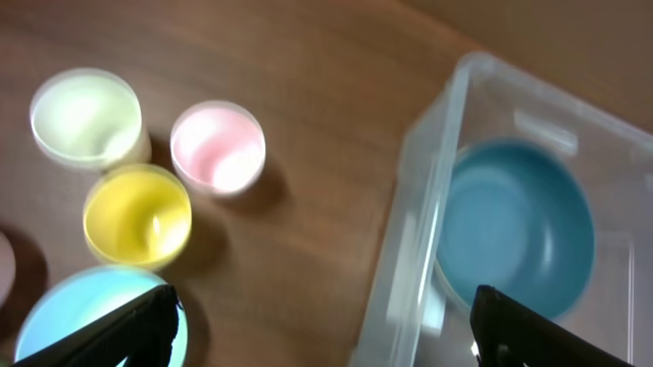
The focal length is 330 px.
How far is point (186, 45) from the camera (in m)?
0.378
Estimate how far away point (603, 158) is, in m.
0.377
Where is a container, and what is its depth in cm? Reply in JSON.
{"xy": [89, 132], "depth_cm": 31.2}
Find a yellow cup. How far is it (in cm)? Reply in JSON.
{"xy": [137, 208], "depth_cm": 31.1}
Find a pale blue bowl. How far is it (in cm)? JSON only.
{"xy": [515, 246], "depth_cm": 40.1}
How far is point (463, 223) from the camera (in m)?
0.391
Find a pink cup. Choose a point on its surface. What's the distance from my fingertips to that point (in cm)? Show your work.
Where the fingertips would meet: at (323, 301), depth ≈ 9.5 cm
Pink cup: at (218, 139), depth ≈ 34.0 cm
Forward = object depth - fingertip depth = 34.0 - 9.5 = 24.5 cm
Right of the fingertips ≈ -11.0 cm
Down from the fingertips ≈ -8.0 cm
Distance = √(forward² + right² + down²) = √(24.5² + (-11.0)² + (-8.0)²) = 28.0 cm
